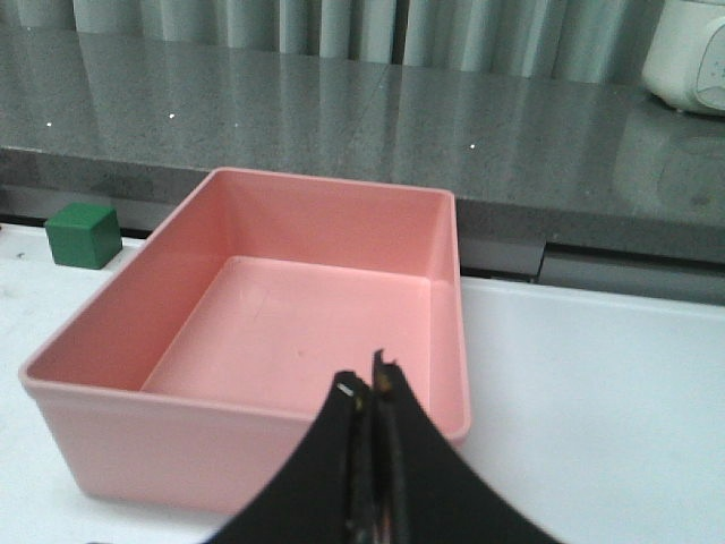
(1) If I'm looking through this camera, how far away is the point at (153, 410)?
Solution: Approximately 0.290 metres
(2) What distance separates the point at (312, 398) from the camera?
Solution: Approximately 0.429 metres
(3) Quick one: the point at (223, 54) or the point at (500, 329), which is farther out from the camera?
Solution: The point at (223, 54)
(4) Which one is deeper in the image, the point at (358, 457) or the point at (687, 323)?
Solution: The point at (687, 323)
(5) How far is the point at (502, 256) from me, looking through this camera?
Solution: Approximately 0.603 metres
